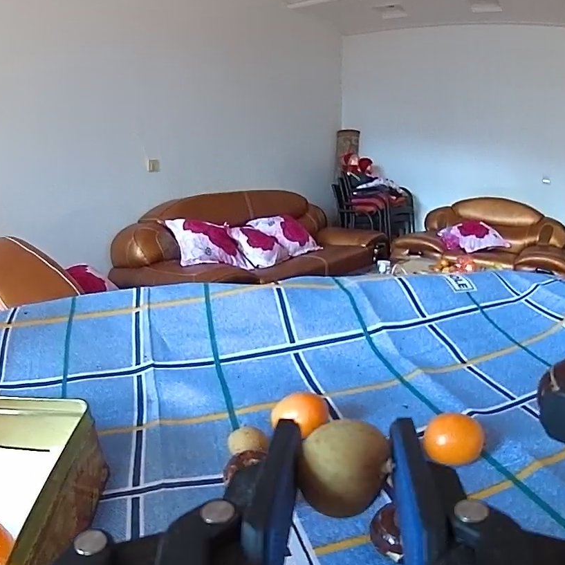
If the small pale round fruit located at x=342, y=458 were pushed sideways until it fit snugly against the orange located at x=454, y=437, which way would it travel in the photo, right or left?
right
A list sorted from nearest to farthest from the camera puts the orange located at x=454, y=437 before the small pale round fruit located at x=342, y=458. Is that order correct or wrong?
wrong
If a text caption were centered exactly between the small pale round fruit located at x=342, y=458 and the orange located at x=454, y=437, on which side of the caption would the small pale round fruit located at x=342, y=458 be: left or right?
left
